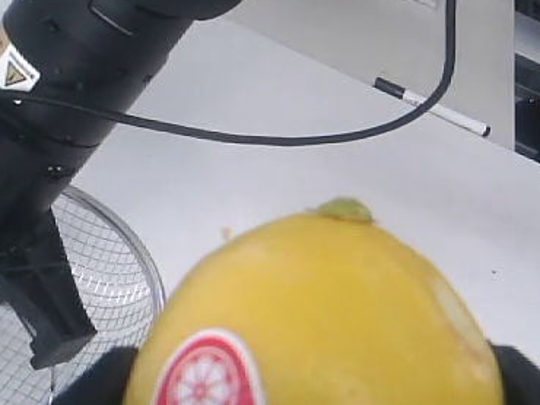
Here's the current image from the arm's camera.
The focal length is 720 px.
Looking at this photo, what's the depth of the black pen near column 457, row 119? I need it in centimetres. 75.0cm
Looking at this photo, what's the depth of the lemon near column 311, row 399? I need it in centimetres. 8.4cm
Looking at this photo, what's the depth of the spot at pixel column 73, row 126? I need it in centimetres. 27.6cm
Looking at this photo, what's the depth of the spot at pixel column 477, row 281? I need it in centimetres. 53.3cm
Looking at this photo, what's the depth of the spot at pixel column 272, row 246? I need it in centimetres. 9.9cm
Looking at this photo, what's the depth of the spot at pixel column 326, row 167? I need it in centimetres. 59.7cm
